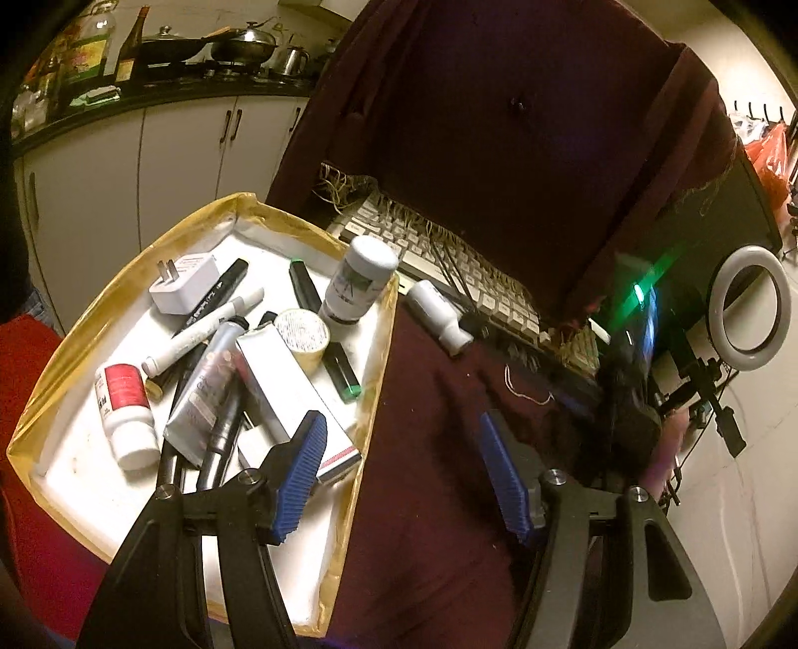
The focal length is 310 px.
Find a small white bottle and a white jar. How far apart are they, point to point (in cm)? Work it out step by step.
Small white bottle: at (438, 315), depth ≈ 32.0 cm
White jar: at (359, 279), depth ≈ 20.5 cm
Offset across the image ≈ 7.0 cm
Depth offset = 32.0 − 20.5 = 11.5 cm
Total distance = √(offset across the image² + depth offset²) = √(7.0² + 11.5²) = 13.5 cm
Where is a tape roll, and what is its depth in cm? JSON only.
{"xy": [302, 333], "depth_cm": 20.6}
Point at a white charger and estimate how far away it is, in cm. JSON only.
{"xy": [182, 289], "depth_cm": 17.5}
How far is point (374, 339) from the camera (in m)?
0.278
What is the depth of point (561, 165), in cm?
29.6
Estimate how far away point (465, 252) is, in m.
0.417
